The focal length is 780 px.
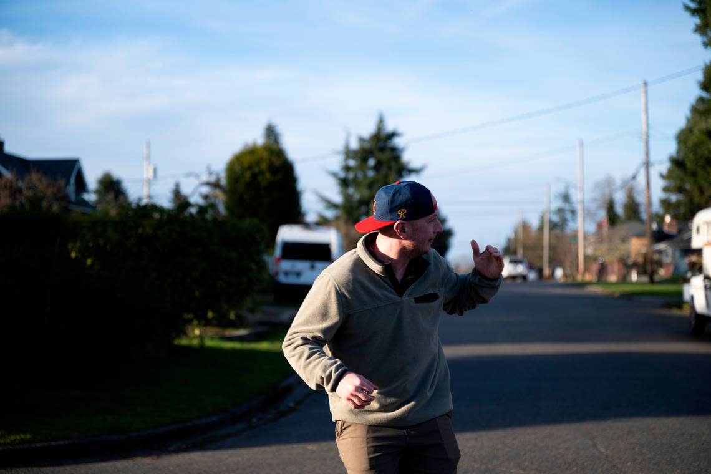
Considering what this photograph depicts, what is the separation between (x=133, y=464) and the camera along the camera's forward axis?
648 cm

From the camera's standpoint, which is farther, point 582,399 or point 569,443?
point 582,399

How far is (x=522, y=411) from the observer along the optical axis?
28.1 ft

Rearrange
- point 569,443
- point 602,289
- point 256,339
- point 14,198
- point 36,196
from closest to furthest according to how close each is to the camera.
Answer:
point 569,443 < point 36,196 < point 256,339 < point 14,198 < point 602,289

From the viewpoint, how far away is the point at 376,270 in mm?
3488

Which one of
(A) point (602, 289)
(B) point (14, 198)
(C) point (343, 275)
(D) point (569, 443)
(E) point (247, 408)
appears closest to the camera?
(C) point (343, 275)

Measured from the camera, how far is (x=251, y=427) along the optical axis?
8109 millimetres

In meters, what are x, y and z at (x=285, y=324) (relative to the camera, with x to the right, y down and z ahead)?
(-1.56, 1.95, 17.38)

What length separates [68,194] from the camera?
26016mm

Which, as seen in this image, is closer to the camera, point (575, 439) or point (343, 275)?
point (343, 275)

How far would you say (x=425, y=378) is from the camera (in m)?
3.50

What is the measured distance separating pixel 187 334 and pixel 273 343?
2715 mm

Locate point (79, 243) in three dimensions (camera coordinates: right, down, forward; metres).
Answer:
(-4.04, 0.10, 11.41)

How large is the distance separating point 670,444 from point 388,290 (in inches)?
183

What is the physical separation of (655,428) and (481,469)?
2368 millimetres

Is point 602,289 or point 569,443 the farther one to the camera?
point 602,289

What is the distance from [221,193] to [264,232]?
1111 inches

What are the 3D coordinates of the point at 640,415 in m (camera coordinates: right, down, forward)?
(3.02, 1.88, 8.26)

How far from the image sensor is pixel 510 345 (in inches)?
593

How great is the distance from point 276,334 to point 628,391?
7.92m

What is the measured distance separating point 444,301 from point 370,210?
5506cm

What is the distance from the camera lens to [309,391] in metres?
10.4

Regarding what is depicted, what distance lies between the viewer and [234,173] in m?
37.2
